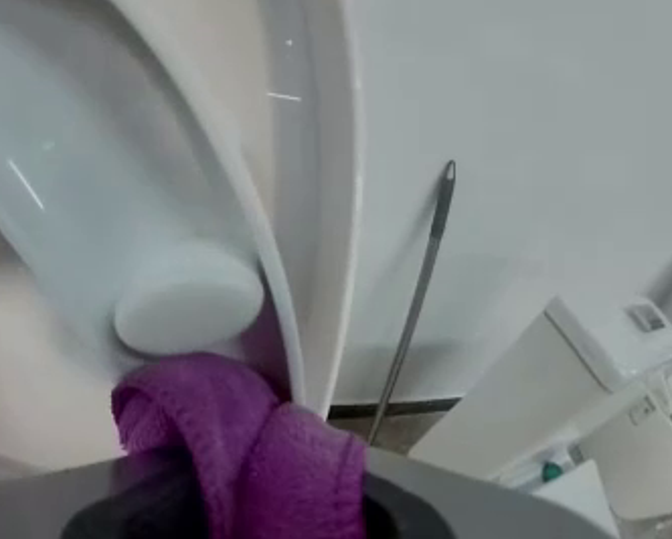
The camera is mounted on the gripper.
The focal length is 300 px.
Next, the distance between the thin metal rod at (417, 302) and pixel (395, 446).
A. 36.6 centimeters
B. 57.2 centimeters
Answer:
B. 57.2 centimeters
What margin of depth does pixel (395, 446) have over pixel (482, 223)?
A. 32.0 centimeters
B. 146.1 centimeters
C. 53.1 centimeters
D. 88.0 centimeters
Answer:
A. 32.0 centimeters
depth of pixel (209, 491)
A. 9.8 centimeters
B. 6.1 centimeters
Answer:
B. 6.1 centimeters
I need to know which is nearer the camera, the thin metal rod at (417, 302) or pixel (428, 94).
A. pixel (428, 94)
B. the thin metal rod at (417, 302)
Answer:
A. pixel (428, 94)
Work out how far pixel (476, 171) is from the camera's viewpoint.
A. 35.4 centimeters
B. 78.7 centimeters
C. 23.8 centimeters
D. 52.8 centimeters
Answer:
D. 52.8 centimeters
Tell me the distance between pixel (422, 394) and pixel (428, 94).
A. 27.3 centimeters
B. 59.5 centimeters
C. 40.3 centimeters
D. 87.8 centimeters
Answer:
D. 87.8 centimeters
